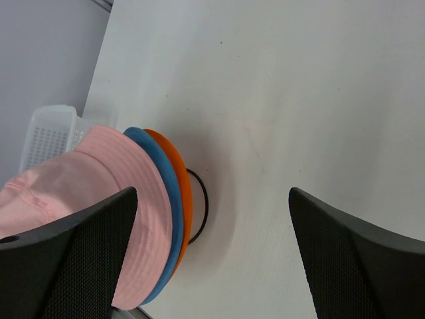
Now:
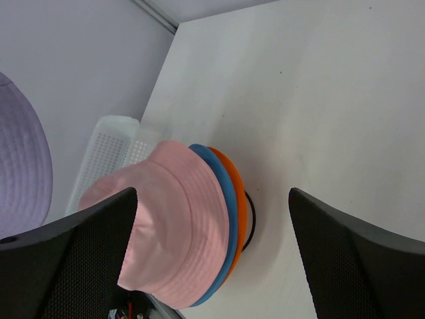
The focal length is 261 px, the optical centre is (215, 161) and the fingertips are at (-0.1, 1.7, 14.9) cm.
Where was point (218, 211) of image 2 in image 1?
[158, 198]
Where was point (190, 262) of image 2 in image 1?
[133, 257]
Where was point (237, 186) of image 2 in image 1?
[178, 169]
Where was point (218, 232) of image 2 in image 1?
[160, 221]
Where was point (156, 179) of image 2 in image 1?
[81, 170]
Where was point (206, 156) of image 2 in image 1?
[142, 139]
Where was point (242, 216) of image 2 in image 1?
[186, 200]
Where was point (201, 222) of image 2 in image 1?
[139, 213]
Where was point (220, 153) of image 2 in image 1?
[158, 134]
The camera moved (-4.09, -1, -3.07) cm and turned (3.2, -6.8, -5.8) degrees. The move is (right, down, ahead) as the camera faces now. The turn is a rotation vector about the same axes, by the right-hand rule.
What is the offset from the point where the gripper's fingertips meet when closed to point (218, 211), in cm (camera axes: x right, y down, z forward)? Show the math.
Same point in image 1: (158, 198)
Lens distortion: small
Corrected for the turn = (158, 198) rotated by (-3.2, 6.8, 5.8) degrees = (185, 208)
Disparity in x = 185 - 218 = -33 px
Pixels from centre = 185 - 215 = -30 px
Depth = (focal length * move right - pixels from centre * move ahead) / disparity = (261 * (-4.09) - (-30) * (-3.07)) / (-33) = (-1067.49 - 92.1) / (-33) = -1159.59 / (-33) = 35.1 cm
Right of the camera = (x - centre x) * depth / focal length = (218 - 215) * 35.1 / 261 = 0.4 cm
Down from the camera = (y - centre y) * depth / focal length = (211 - 161) * 35.1 / 261 = 6.7 cm
Offset = (right, down, depth) - fingertips = (0.4, 6.7, 35.1) - (-0.1, 1.7, 14.9) = (0.5, 5.0, 20.2) cm
Between the fingers? no
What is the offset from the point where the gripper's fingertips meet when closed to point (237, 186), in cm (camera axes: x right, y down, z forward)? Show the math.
Same point in image 1: (178, 169)
Lens distortion: small
Corrected for the turn = (178, 169) rotated by (-3.2, 6.8, 5.8) degrees = (208, 181)
Disparity in x = 208 - 237 = -29 px
Pixels from centre = 208 - 215 = -7 px
Depth = (focal length * move right - pixels from centre * move ahead) / disparity = (261 * (-4.09) - (-7) * (-3.07)) / (-29) = (-1067.49 - 21.49) / (-29) = -1088.98 / (-29) = 37.6 cm
Right of the camera = (x - centre x) * depth / focal length = (237 - 215) * 37.6 / 261 = 3.2 cm
Down from the camera = (y - centre y) * depth / focal length = (186 - 161) * 37.6 / 261 = 3.6 cm
Offset = (right, down, depth) - fingertips = (3.2, 3.6, 37.6) - (-0.1, 1.7, 14.9) = (3.3, 1.9, 22.7) cm
Between the fingers? no
